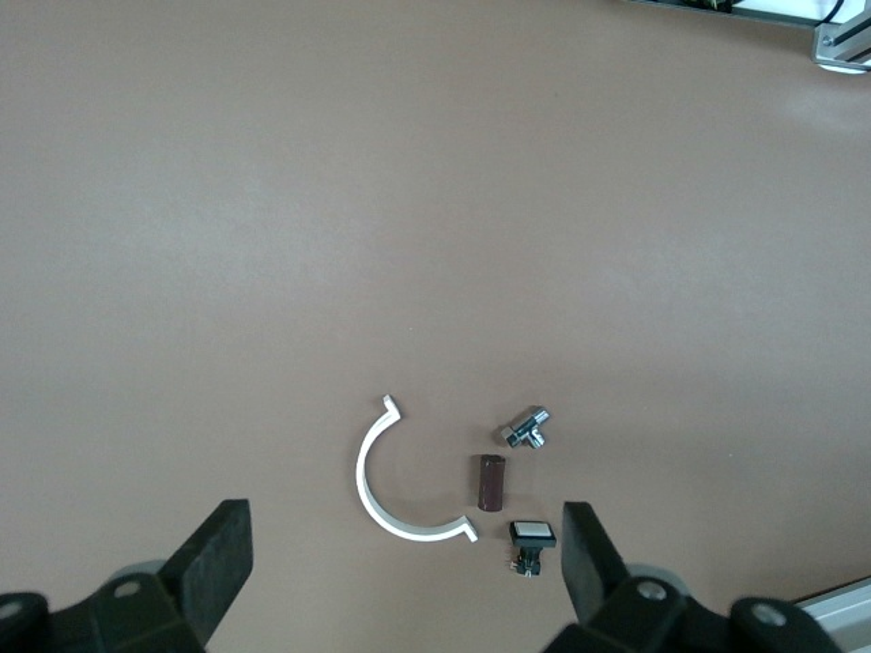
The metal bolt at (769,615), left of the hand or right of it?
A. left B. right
B
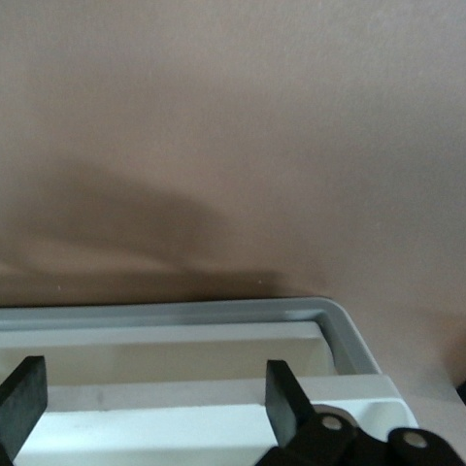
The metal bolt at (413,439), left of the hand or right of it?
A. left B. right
B
